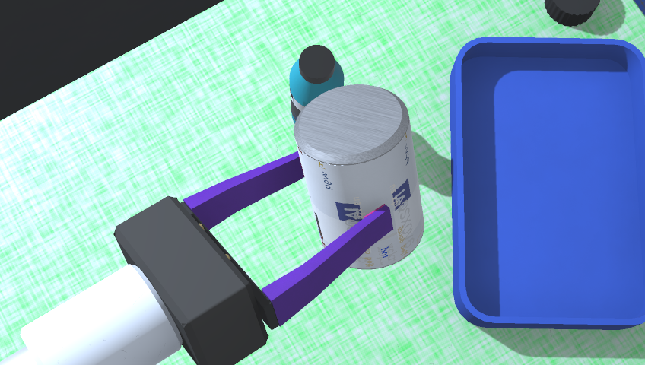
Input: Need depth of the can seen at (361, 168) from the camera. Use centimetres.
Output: about 62.5 cm
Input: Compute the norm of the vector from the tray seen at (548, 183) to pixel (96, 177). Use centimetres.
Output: about 42.5 cm
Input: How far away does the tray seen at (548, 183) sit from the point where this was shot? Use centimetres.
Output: about 95.6 cm
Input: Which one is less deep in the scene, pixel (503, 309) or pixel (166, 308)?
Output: pixel (166, 308)
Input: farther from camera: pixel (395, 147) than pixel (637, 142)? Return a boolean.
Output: false
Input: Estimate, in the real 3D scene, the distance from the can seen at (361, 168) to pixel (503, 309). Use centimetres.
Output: about 35.5 cm
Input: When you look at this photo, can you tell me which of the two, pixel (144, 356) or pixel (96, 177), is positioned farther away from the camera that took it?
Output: pixel (96, 177)
